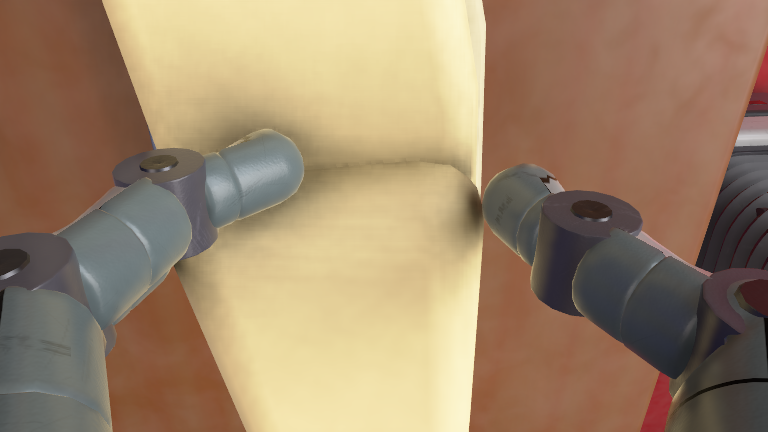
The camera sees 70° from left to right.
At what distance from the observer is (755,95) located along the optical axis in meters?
1.170

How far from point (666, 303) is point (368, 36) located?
0.241ft

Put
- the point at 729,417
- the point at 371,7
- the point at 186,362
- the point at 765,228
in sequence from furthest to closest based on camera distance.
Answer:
1. the point at 765,228
2. the point at 186,362
3. the point at 371,7
4. the point at 729,417

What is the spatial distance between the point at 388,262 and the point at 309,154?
0.031 meters

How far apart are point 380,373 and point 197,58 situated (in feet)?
0.308

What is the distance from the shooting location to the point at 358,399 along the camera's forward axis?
16.1 centimetres

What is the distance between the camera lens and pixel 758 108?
1.099 metres

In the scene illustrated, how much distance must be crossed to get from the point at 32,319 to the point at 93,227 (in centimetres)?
2.1

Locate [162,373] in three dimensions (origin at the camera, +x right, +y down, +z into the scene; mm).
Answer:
(-186, 132, 463)

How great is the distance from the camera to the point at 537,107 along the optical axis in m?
0.365

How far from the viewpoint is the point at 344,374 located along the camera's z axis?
153 millimetres

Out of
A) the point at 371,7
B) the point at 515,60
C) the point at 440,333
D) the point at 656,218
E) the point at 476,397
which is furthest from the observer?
the point at 476,397

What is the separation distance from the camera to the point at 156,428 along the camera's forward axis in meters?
0.496

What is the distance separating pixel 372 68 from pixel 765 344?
8.4 centimetres

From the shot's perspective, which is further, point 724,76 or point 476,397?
point 476,397

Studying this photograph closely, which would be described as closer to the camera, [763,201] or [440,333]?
[440,333]

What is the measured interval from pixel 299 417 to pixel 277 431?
0.036 feet

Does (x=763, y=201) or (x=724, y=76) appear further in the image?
(x=763, y=201)

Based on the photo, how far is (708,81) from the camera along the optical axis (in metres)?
0.363

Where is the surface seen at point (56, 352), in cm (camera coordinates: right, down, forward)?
(-3.6, 1.5, 6.0)

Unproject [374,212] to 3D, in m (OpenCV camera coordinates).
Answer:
(-0.002, -0.001, 0.124)

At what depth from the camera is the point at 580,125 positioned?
0.373 meters

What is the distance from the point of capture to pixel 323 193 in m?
0.126
